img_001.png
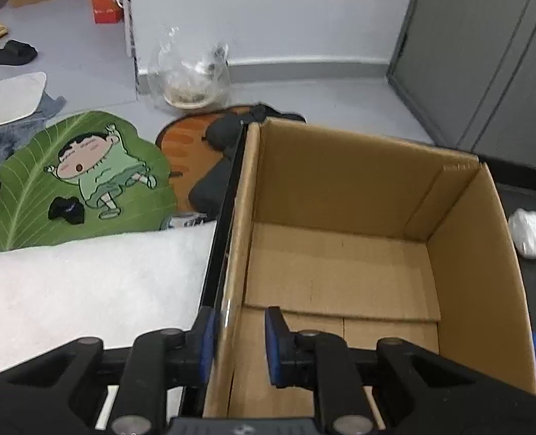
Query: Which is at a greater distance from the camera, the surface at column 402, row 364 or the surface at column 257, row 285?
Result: the surface at column 257, row 285
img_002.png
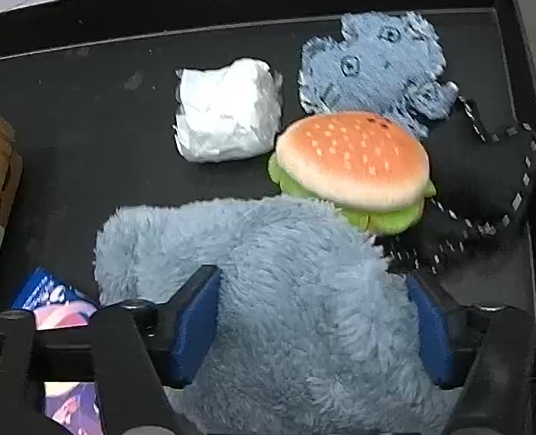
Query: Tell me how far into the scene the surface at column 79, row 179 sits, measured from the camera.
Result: 255 millimeters
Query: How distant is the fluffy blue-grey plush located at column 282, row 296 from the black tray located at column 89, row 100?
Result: 189 millimeters
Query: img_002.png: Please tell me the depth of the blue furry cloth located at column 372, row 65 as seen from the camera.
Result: 221 millimeters
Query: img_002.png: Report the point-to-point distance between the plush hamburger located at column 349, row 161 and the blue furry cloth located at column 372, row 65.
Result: 58 millimeters
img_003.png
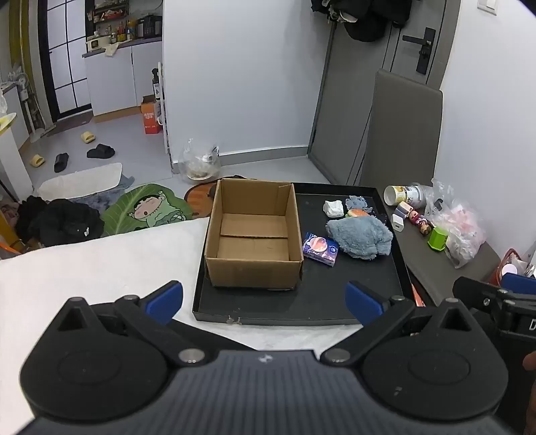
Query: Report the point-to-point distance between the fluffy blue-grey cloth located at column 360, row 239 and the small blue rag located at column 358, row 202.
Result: 145 millimeters
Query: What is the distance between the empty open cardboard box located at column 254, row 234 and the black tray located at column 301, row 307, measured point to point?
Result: 180 millimeters
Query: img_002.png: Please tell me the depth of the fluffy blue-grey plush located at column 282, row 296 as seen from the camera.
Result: 133 millimeters
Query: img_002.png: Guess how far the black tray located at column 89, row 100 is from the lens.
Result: 275 millimeters
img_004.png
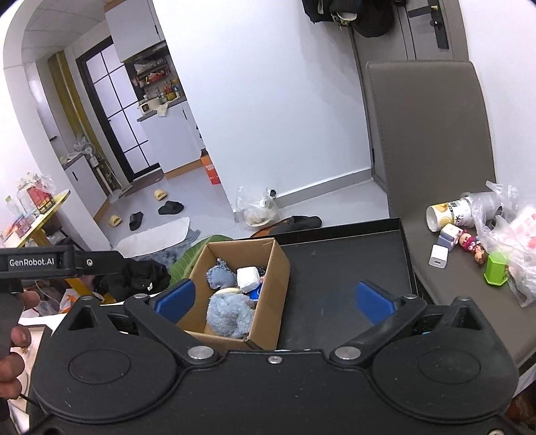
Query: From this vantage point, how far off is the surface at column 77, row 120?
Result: 2145 millimeters
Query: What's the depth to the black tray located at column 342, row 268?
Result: 451 millimeters
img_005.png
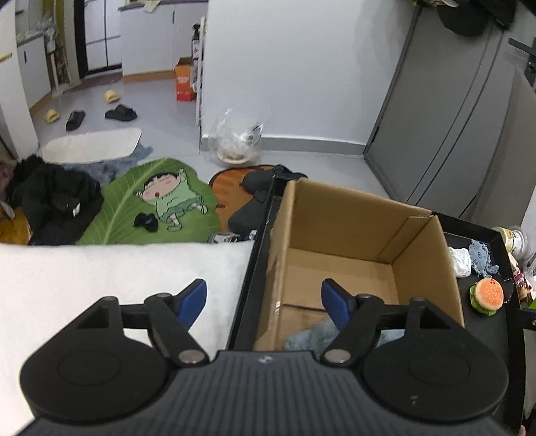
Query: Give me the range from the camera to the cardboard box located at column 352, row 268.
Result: 258 millimeters
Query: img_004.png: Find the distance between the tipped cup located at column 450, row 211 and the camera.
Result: 452 millimeters
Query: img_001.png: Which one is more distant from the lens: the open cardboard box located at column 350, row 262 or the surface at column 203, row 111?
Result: the surface at column 203, row 111
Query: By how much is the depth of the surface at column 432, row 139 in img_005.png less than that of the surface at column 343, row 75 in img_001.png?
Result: 446 millimeters
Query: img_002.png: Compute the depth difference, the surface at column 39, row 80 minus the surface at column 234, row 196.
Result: 60 millimeters
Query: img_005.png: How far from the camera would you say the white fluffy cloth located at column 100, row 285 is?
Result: 217 millimeters
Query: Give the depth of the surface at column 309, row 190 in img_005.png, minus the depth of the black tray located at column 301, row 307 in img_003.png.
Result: -204 millimeters
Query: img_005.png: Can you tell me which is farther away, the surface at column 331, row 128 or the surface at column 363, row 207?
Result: the surface at column 331, row 128
